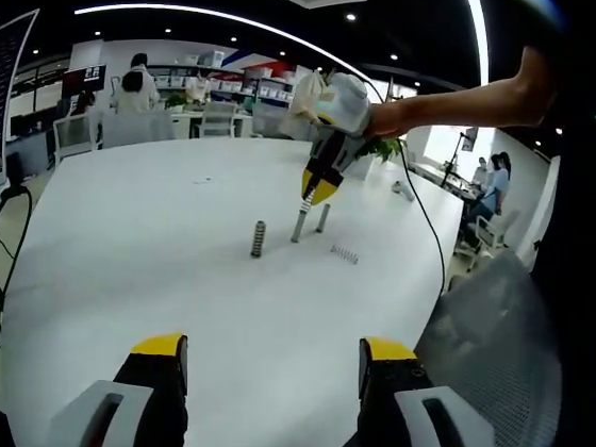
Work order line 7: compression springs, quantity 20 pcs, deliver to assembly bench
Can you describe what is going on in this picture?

A wide-angle view shows a white table in an office, with a few small metal parts on it. An arm reaches in from the right holding a gripper with yellow-tipped jaws over the parts, while another pair of yellow and black jaws shows at the bottom edge. People, chairs and shelves are visible in the background.

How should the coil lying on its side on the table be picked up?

Grip it lightly across its middle so the coils don't bend or spring away.

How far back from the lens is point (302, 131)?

163.9 centimetres.

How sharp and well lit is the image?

The room is brightly lit and the tabletop looks washed out, with a somewhat soft, grainy picture and wide-angle distortion.

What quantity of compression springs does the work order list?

20 pcs

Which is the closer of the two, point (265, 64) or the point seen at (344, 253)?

The point seen at (344, 253).

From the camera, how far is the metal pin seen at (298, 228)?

38.5 centimetres.

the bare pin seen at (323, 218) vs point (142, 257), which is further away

The bare pin seen at (323, 218).

